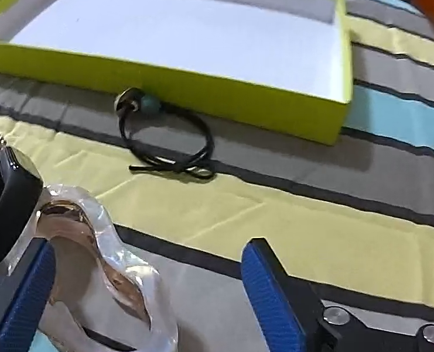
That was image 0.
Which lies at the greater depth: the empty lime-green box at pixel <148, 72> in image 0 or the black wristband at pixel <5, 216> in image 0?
The empty lime-green box.
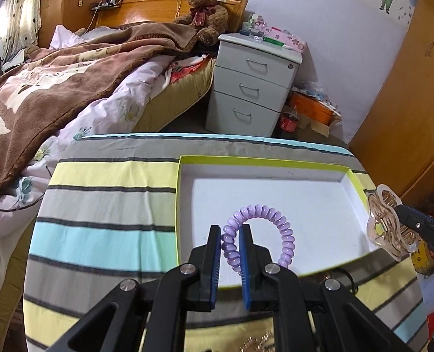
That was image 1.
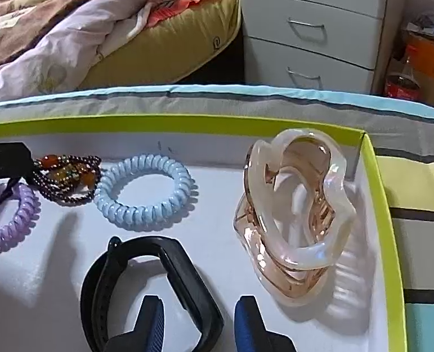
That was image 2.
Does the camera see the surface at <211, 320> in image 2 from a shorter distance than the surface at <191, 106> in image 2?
Yes.
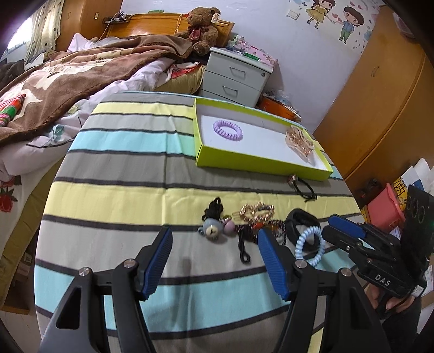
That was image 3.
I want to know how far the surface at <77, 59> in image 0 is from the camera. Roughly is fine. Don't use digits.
One hundred ninety-six millimetres.
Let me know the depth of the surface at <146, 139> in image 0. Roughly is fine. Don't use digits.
Two hundred millimetres.
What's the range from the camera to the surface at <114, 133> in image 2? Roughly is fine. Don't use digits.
Two hundred seven millimetres.
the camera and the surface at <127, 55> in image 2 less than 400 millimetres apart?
No.
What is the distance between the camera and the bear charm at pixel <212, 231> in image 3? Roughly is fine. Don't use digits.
One hundred fifty-two millimetres.
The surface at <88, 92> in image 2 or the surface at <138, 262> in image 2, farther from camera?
The surface at <88, 92> in image 2.
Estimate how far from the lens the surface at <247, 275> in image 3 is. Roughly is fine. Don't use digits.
One hundred fifty millimetres.
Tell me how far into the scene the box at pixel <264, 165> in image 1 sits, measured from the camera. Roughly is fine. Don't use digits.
Two hundred fifty-nine millimetres.
